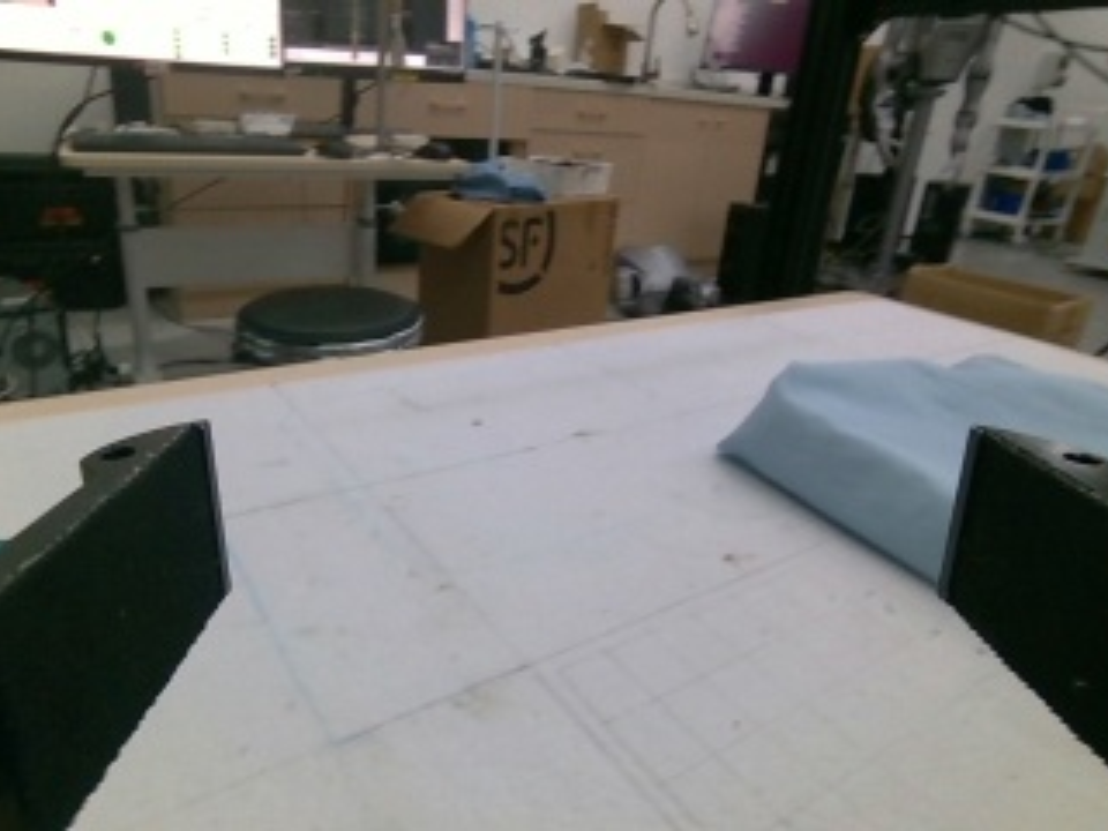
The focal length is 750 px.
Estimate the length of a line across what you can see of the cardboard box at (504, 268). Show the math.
Actual size ≈ 56.1 cm
Edges: (420, 268), (611, 268)
Size in pixels = 611 - 420 = 191 px
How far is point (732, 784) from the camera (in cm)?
19.8
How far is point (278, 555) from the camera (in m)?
0.279
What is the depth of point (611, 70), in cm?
337.1
